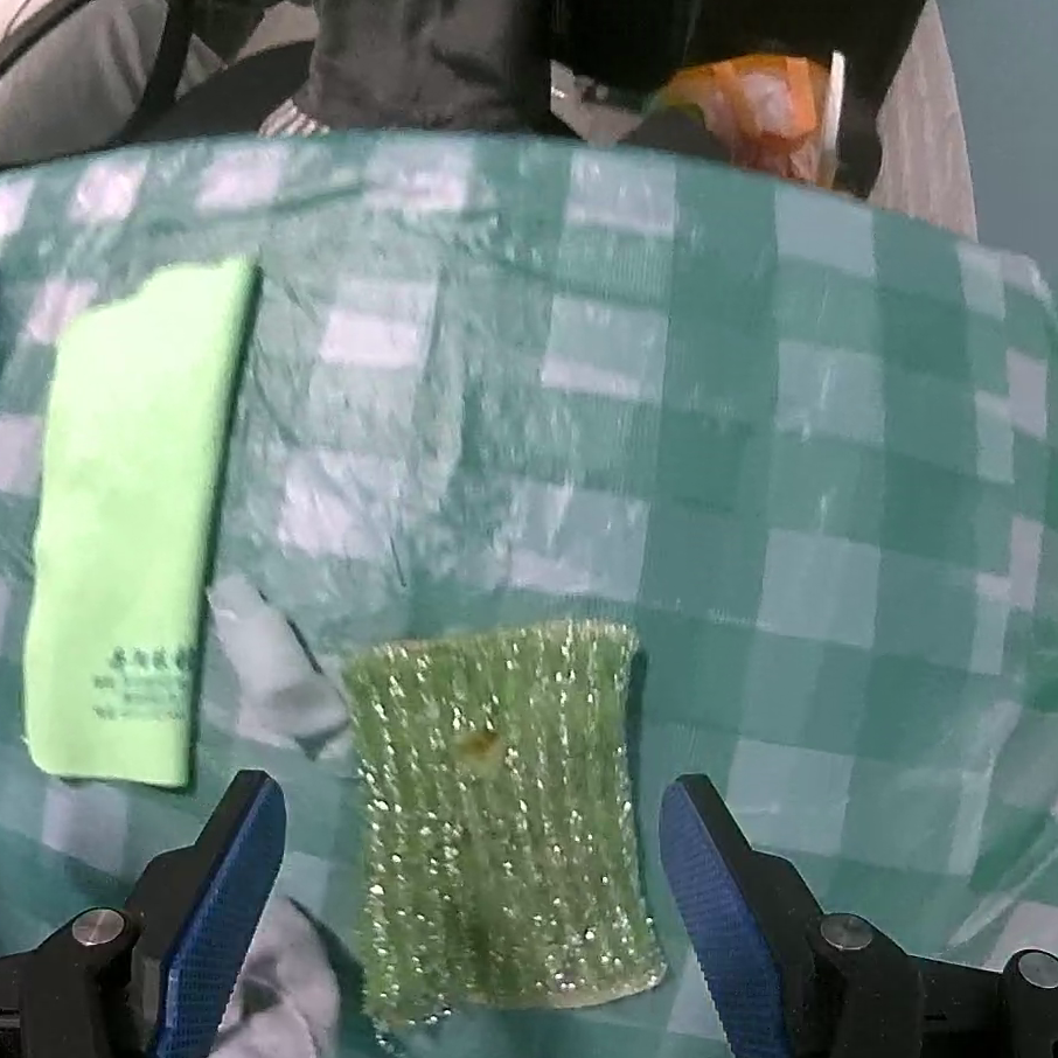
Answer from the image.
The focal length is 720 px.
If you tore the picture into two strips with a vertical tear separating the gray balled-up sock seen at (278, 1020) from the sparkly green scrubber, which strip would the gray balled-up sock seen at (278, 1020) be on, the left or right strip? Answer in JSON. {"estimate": "left"}
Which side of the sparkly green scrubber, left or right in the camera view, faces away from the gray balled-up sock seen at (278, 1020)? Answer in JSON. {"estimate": "right"}
